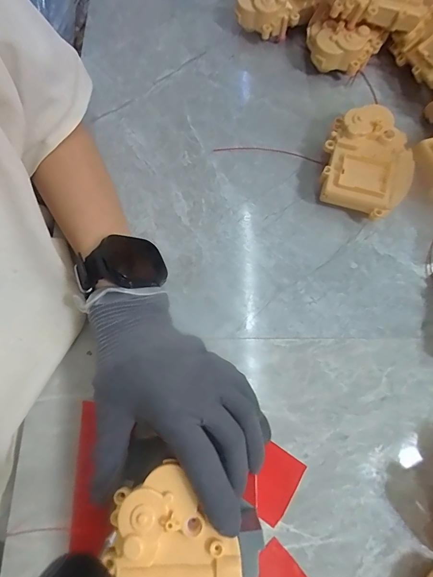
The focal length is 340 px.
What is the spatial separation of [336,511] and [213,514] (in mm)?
111

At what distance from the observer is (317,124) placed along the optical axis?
344 mm

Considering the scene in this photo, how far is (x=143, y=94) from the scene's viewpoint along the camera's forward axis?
1.200ft

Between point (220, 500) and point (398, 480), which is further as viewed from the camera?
point (398, 480)

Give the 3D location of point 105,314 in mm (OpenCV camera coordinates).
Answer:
(-75, 17, 234)

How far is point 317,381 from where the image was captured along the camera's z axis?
27.3cm

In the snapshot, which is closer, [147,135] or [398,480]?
[398,480]

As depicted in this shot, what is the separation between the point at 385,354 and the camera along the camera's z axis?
0.918ft

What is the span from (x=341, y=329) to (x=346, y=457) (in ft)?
0.318

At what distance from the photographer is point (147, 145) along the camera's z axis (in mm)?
335

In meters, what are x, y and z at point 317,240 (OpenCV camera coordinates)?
(0.089, -0.042, 0.305)

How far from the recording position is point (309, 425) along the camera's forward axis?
0.261 metres

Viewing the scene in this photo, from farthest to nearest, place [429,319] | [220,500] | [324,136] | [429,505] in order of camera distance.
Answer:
[324,136]
[429,319]
[429,505]
[220,500]

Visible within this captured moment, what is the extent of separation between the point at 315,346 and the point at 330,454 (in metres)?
0.080

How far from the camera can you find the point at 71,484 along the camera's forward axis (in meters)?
0.247

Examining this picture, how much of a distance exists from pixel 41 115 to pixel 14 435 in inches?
9.24

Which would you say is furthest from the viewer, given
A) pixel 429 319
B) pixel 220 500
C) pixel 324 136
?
pixel 324 136

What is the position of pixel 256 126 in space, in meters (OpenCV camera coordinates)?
(0.039, -0.160, 0.340)

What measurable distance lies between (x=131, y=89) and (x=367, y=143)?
24.8 centimetres

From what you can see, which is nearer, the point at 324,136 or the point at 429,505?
the point at 429,505

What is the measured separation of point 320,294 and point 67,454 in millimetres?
234

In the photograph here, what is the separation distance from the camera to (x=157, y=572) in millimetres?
186

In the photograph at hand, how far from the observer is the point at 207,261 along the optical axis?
0.300 meters
